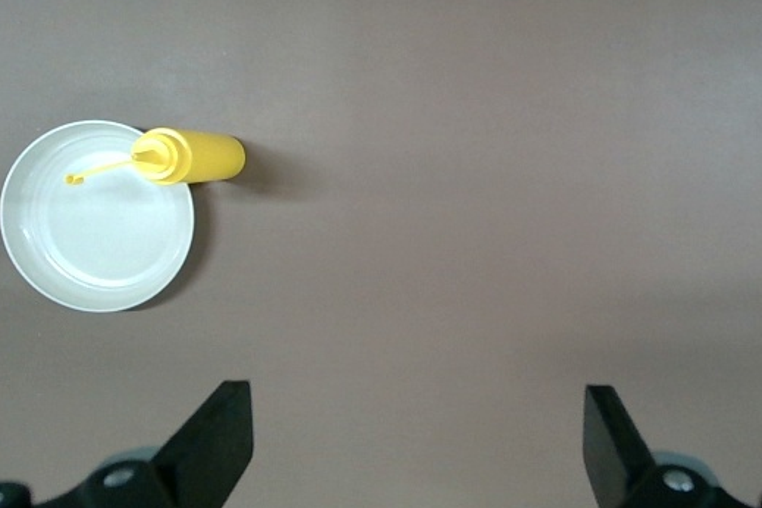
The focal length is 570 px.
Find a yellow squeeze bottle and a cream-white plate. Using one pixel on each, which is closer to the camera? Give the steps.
Yellow squeeze bottle: pixel (203, 156), depth: about 49.3 cm
Cream-white plate: pixel (97, 222), depth: about 60.0 cm
Compare the depths: 49.3 < 60.0
Closer to the camera: yellow squeeze bottle
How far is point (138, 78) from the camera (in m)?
0.601
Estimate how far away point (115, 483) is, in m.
0.103
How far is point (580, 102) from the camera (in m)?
0.608
